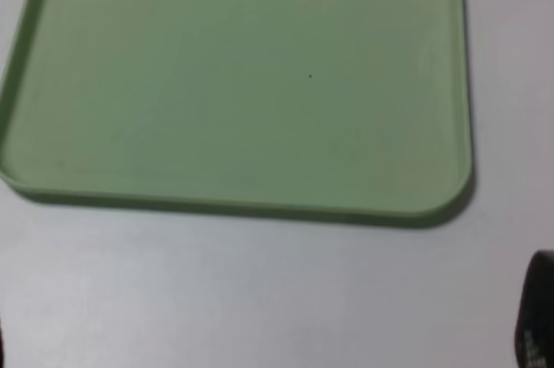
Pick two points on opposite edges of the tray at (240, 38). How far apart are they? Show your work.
Actual span ≈ 27.0 cm
Edge pixels: (17, 37), (464, 37)
Span in the image = 464 - 17 = 447 px
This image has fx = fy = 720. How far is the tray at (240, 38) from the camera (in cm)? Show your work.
Distance = focal length × actual span / span in the image = 720 × 27.0 / 447 = 43.5 cm
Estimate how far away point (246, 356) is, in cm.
35.2
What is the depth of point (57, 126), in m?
0.42
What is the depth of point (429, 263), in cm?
36.5
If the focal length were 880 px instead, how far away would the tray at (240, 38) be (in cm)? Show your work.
Distance = focal length × actual span / span in the image = 880 × 27.0 / 447 = 53.2 cm
